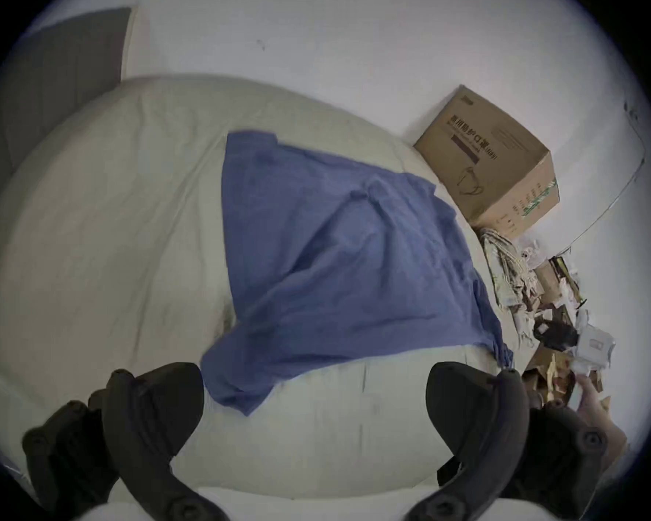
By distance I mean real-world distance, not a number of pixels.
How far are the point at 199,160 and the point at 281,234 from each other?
0.610ft

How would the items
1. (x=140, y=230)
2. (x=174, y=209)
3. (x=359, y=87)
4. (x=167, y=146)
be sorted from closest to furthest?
1. (x=140, y=230)
2. (x=174, y=209)
3. (x=167, y=146)
4. (x=359, y=87)

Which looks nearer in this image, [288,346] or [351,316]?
[288,346]

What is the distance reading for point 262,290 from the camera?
0.686 ft

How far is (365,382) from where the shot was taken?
8.11 inches

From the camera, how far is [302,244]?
26.2 centimetres

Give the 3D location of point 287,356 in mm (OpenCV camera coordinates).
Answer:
(-35, 90, 181)

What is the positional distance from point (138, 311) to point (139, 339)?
2.7cm

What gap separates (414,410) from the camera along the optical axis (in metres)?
0.210

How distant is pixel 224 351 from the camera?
0.160m

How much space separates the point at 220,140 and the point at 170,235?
228mm

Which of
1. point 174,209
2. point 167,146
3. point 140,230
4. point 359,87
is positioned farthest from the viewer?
point 359,87

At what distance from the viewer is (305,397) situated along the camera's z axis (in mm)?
171

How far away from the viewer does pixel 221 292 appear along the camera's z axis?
7.45 inches

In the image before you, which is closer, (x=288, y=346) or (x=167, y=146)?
(x=288, y=346)

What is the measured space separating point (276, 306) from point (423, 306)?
0.229 meters

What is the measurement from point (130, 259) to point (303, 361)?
21.1cm

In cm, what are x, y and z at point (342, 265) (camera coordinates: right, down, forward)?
(2.3, 0.6, 27.2)

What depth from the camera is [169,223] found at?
19.5 centimetres

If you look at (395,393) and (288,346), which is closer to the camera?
(288,346)

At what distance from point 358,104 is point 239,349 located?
3.472ft

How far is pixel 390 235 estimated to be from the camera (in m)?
0.350

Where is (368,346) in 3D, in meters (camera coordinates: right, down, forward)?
(0.051, 0.100, 0.228)
